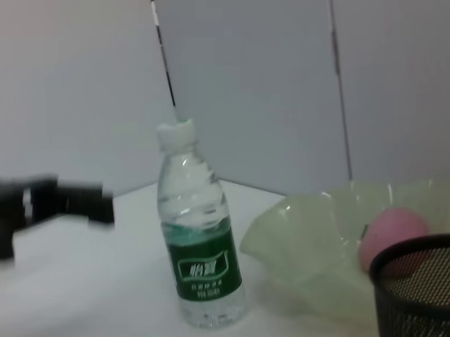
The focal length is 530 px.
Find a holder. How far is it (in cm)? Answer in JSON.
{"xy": [419, 326], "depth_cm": 26.2}
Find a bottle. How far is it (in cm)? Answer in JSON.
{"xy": [197, 237], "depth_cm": 43.3}
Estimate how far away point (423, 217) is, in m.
0.513
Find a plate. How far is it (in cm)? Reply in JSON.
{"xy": [308, 247], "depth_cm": 54.2}
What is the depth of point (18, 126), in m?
0.844
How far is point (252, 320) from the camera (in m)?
0.472
